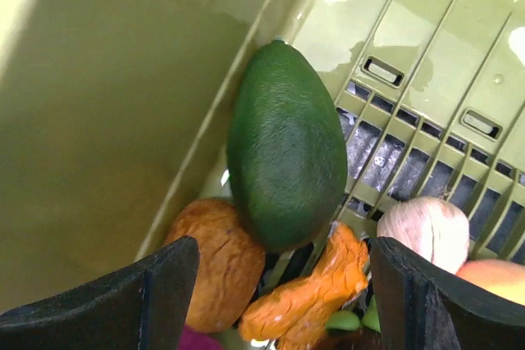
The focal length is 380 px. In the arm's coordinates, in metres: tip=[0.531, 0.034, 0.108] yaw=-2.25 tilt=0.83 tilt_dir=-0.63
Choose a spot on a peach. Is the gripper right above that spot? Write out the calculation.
Peach: pixel (517, 287)
Spot straight below the gripper: (287, 235)
Gap right in the picture ≈ 0.108 m
Gap up in the picture ≈ -0.025 m
Picture right, in the arm's axes = (cos(yaw), sin(yaw)) = (cos(-2.25), sin(-2.25)) = (-0.628, -0.778)
Picture up, in the arm's axes = (-sin(yaw), cos(yaw)) = (0.778, -0.628)
Move = gap right × picture right + gap up × picture up = 0.108 × (-0.628, -0.778) + (-0.025) × (0.778, -0.628) = (-0.087, -0.068) m
Target = tip + move = (0.531, 0.034) + (-0.087, -0.068) = (0.444, -0.034) m
Distance to move = √((-0.087)² + (-0.068)²) = 0.110 m
Lined up (within 0.02 m)? 0.110 ≥ 0.02, so no
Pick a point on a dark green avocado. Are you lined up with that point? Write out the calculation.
Dark green avocado: pixel (288, 144)
Spot straight below the gripper: (287, 235)
Gap right in the picture ≈ 0.001 m
Gap up in the picture ≈ 0.040 m
Picture right, in the arm's axes = (cos(yaw), sin(yaw)) = (cos(-2.25), sin(-2.25)) = (-0.628, -0.778)
Picture up, in the arm's axes = (-sin(yaw), cos(yaw)) = (0.778, -0.628)
Move = gap right × picture right + gap up × picture up = 0.001 × (-0.628, -0.778) + 0.040 × (0.778, -0.628) = (0.030, -0.026) m
Target = tip + move = (0.531, 0.034) + (0.030, -0.026) = (0.561, 0.008) m
Distance to move = √(0.030² + (-0.026)²) = 0.040 m
Lined up (within 0.02 m)? 0.040 ≥ 0.02, so no
